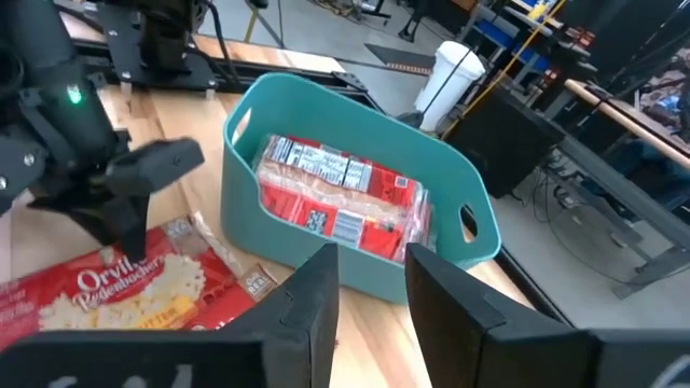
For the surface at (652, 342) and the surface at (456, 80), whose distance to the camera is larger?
the surface at (456, 80)
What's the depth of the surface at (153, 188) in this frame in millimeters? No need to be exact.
~207 mm
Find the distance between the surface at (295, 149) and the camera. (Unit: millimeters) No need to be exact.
~356 mm
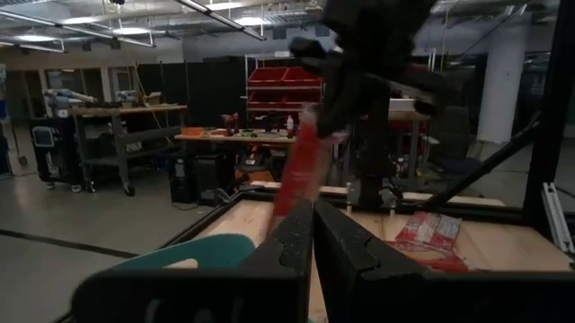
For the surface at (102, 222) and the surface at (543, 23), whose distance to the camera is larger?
the surface at (543, 23)
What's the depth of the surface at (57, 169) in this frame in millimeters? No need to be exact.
~3988 mm
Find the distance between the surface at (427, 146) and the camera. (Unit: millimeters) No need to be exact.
~2982 mm
